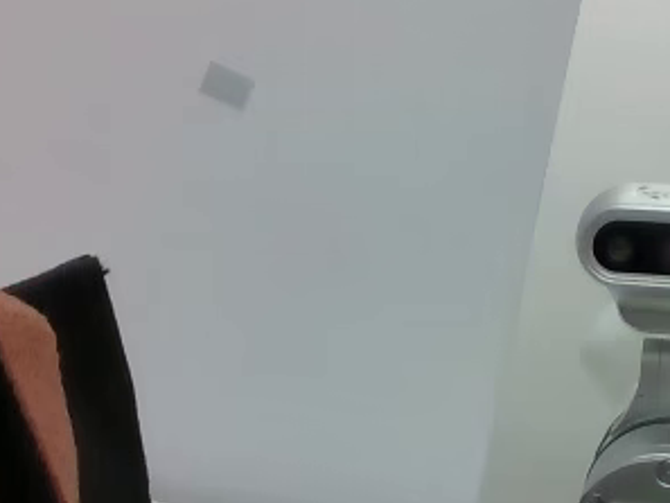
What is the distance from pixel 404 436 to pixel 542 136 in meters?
0.205

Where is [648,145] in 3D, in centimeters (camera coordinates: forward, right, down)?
(182.5, 41.6, -14.1)

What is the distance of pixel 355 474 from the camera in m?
0.865

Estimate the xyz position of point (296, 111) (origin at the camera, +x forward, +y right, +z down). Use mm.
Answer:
(847, -23, -85)

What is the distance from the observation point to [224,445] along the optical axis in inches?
34.29

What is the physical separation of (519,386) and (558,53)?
37.76 inches

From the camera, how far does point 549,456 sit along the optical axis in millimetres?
1736

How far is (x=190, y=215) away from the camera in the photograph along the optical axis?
861mm

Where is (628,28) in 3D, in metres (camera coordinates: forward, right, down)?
(1.819, 0.385, -0.292)

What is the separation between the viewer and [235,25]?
847 millimetres

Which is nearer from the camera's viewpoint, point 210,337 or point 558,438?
point 210,337

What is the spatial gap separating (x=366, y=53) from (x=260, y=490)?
0.926ft

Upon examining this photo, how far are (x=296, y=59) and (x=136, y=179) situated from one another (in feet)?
0.408

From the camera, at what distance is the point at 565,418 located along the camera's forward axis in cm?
172.9

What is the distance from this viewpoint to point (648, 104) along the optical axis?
182.2 centimetres

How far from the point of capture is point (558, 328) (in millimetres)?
1721

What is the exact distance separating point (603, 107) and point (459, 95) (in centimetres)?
103.7

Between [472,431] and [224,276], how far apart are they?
0.604ft

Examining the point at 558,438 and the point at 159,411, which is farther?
the point at 558,438

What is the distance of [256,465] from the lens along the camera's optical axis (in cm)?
87.0
